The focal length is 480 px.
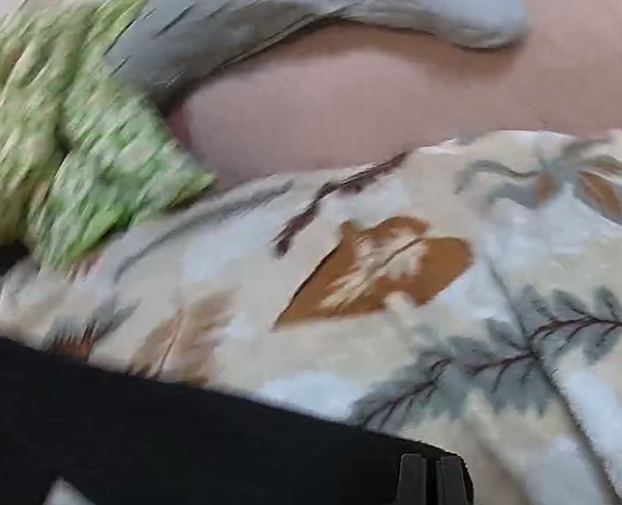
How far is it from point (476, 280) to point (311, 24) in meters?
0.382

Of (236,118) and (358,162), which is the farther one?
(236,118)

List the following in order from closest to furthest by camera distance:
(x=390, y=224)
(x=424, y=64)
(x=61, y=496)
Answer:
(x=61, y=496), (x=390, y=224), (x=424, y=64)

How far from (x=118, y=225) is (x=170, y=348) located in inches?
12.26

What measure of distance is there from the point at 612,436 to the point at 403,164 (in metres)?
0.354

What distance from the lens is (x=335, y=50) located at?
50.7 centimetres

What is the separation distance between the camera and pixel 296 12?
0.479 metres

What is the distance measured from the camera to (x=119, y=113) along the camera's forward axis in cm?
62.3

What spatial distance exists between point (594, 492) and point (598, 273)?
13.2 centimetres

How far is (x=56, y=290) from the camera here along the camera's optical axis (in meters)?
0.548

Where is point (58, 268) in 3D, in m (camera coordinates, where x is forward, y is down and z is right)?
(0.607, 0.005, -0.356)

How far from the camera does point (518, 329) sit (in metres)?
0.232

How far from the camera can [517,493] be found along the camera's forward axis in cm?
16.1

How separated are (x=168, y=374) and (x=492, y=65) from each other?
39.7 cm

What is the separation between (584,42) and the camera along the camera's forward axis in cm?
37.2

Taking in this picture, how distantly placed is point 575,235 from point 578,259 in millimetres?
26

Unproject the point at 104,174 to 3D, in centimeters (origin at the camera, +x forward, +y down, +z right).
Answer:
(60.0, -11.2, -27.8)

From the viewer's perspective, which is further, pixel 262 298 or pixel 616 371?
pixel 262 298

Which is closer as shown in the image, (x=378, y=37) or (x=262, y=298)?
(x=262, y=298)

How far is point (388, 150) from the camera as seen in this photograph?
516mm

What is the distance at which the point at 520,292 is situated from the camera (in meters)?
0.234

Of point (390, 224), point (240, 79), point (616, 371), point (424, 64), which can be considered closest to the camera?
point (616, 371)

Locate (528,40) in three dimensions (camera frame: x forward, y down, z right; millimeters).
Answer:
(398, -215, 192)
